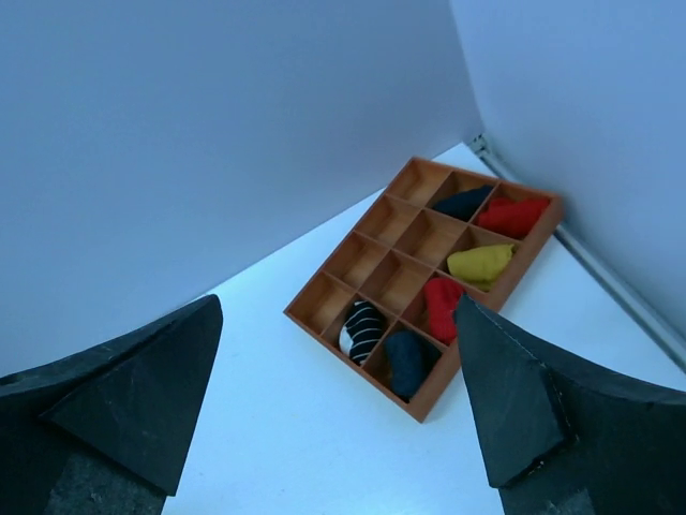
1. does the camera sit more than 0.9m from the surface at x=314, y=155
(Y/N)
N.
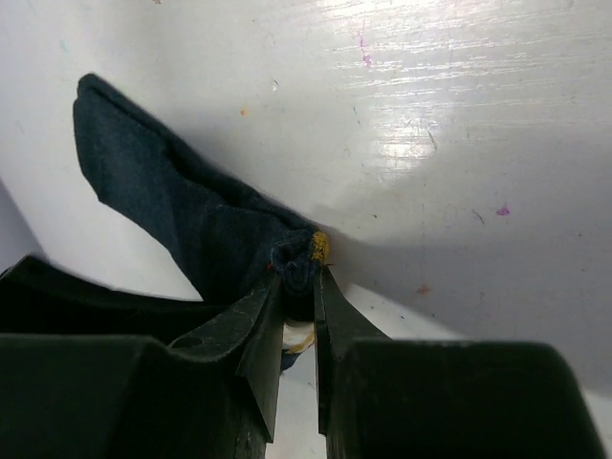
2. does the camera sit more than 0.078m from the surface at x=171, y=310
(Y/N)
Y.
